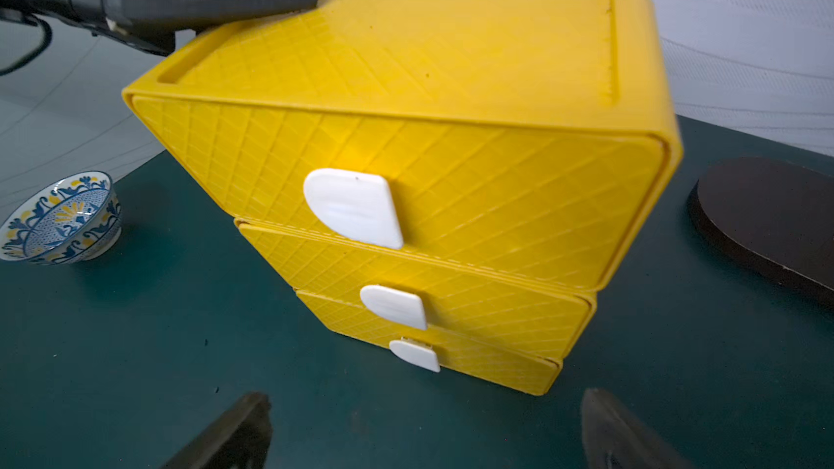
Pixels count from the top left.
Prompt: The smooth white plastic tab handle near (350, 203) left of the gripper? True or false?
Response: True.

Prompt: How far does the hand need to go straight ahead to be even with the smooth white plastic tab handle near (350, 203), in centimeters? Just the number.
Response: 5.6

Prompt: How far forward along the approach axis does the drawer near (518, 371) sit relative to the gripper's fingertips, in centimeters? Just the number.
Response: 9.7

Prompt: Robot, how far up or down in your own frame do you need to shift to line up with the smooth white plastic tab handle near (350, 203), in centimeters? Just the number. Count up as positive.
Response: 3.9

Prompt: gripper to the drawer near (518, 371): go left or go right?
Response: right

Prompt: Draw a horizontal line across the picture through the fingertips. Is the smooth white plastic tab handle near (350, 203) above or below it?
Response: Above.

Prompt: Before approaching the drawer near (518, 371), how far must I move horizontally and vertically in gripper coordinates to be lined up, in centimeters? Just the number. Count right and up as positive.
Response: [6.5, -9.1]

